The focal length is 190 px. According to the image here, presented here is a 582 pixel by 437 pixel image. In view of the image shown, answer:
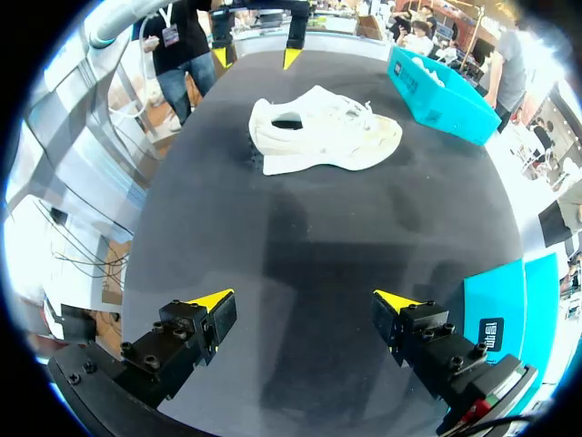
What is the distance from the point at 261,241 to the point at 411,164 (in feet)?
1.093

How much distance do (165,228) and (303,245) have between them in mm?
257

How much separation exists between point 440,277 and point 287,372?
0.283m

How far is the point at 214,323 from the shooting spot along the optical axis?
0.080 meters

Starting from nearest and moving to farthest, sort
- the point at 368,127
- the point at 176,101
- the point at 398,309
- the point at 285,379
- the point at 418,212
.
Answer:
the point at 398,309
the point at 285,379
the point at 368,127
the point at 418,212
the point at 176,101

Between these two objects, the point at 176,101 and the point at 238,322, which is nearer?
the point at 238,322

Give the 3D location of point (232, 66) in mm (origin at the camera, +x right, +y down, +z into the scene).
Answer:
(-308, -677, 569)

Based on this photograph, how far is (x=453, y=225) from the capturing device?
29.1 centimetres

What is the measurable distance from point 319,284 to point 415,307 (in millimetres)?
190

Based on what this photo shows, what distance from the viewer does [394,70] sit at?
0.469 metres

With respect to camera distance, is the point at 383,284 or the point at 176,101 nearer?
the point at 383,284

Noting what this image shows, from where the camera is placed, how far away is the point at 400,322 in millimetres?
72

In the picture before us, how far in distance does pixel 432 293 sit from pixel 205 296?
1.170 ft

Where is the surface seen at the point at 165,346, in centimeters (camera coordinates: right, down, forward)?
(-5.2, 4.6, 4.7)

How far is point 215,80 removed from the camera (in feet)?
2.954

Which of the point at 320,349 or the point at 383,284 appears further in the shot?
the point at 383,284

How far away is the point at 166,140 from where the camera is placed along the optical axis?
1.386 meters

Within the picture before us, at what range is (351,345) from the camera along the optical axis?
0.222 m

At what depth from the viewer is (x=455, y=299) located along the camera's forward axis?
237 mm

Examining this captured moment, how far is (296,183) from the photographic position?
12.59 inches

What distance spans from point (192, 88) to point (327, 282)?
7.429 feet

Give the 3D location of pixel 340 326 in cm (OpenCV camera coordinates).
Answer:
(5.0, 14.1, 23.3)

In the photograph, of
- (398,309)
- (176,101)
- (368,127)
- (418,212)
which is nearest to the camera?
(398,309)
